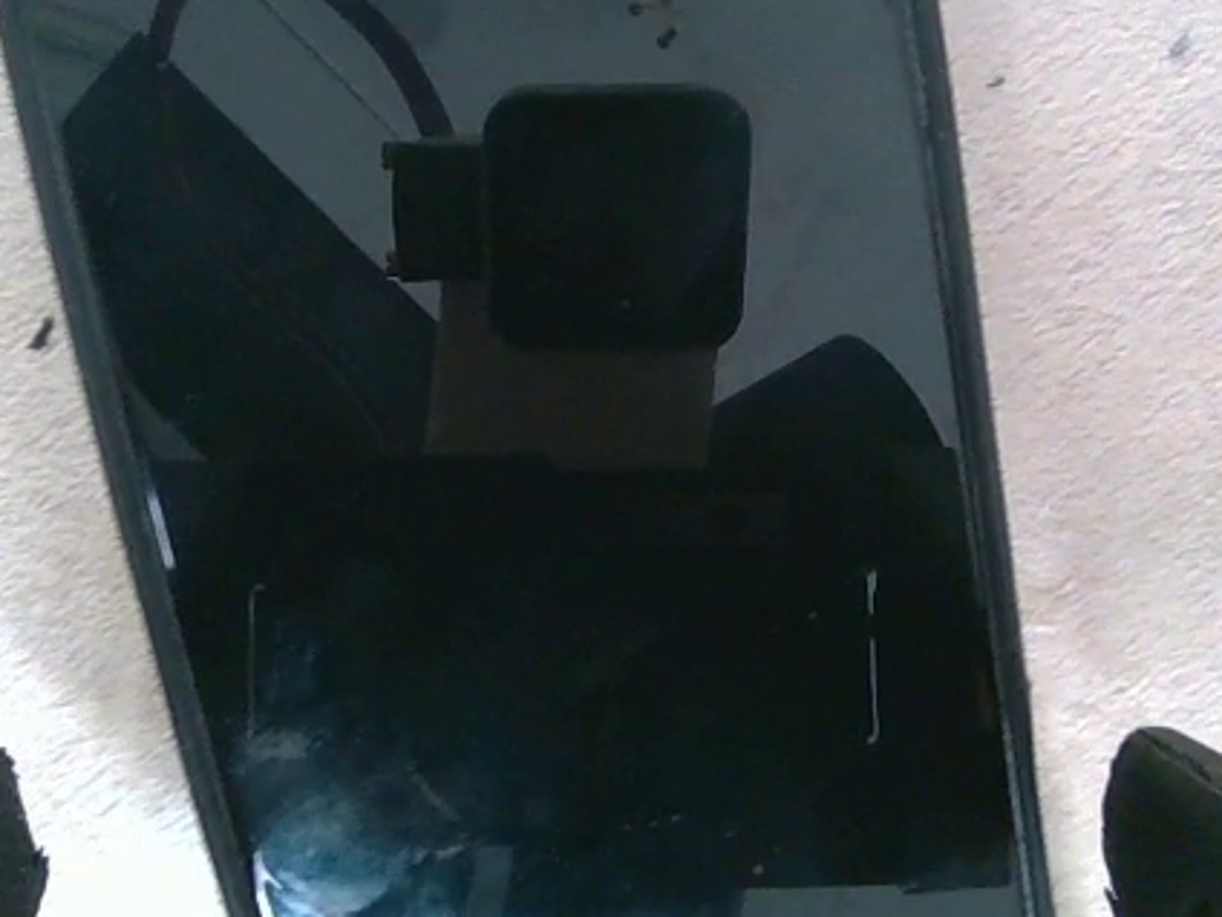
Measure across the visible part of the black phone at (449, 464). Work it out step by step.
True size ≈ 7.9 cm
Edges: (116, 509), (988, 393)
Size in the image = √((988 - 116)² + (509 - 393)²) = 880 px
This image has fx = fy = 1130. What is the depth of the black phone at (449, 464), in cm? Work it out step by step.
Depth = focal length × true size / size in the image = 1130 × 7.9 / 880 = 10.1 cm
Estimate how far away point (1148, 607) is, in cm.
10.7
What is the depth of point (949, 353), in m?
0.099
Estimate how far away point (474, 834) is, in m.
0.103
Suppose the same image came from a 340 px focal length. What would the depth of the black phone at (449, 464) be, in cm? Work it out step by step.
Depth = focal length × true size / size in the image = 340 × 7.9 / 880 = 3.1 cm
